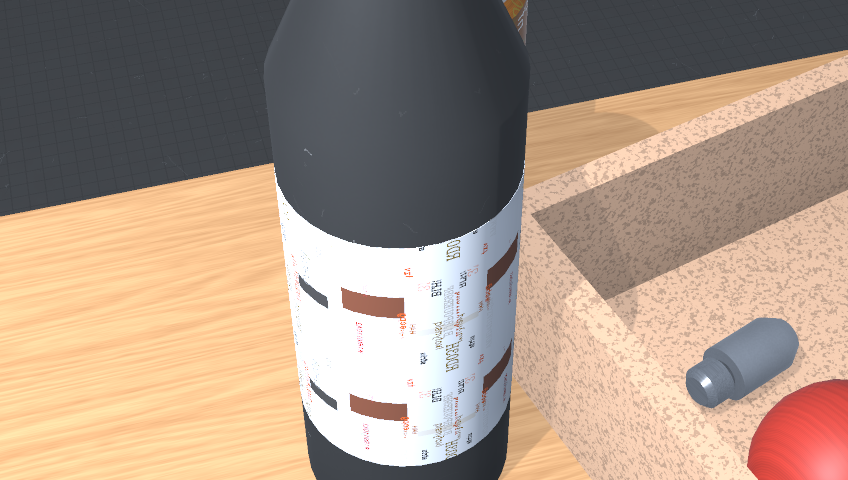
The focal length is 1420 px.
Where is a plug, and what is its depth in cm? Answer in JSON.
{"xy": [742, 362], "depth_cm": 53.6}
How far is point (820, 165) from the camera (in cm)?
60.2
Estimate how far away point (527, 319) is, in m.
0.53
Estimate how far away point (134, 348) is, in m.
0.57
